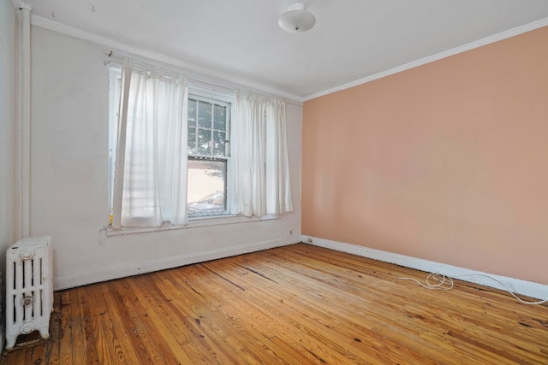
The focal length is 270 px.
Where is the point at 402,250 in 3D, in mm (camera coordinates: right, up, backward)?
(1679, -881, -3459)

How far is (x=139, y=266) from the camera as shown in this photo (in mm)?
3055

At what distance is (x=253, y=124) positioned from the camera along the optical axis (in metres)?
4.01

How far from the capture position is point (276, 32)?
2650 millimetres

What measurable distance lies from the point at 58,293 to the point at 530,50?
5.05 meters

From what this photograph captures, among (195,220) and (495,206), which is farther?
(195,220)

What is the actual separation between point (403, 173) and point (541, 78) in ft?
5.02

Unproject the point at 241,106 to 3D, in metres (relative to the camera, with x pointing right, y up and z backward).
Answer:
(-0.48, 1.12, -3.90)

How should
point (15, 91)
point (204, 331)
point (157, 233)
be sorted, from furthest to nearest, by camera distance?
point (157, 233) > point (15, 91) > point (204, 331)

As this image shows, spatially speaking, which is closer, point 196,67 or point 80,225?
point 80,225

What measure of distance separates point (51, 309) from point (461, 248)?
3.96m

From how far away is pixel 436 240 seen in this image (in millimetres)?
3166

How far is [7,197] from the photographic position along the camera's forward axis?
6.72 ft

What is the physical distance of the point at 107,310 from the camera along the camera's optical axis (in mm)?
2195

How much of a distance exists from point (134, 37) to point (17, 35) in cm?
94

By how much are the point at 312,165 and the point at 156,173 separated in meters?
2.57

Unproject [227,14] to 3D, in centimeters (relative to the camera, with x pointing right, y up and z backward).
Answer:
(-42, 151, -238)

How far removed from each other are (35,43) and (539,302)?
5.20m

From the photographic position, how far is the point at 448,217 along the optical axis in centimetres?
307

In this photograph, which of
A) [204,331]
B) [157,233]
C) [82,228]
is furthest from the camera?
[157,233]

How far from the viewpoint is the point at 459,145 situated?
2984mm

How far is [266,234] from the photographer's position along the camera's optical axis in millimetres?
4289

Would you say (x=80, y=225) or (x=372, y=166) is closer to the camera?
(x=80, y=225)
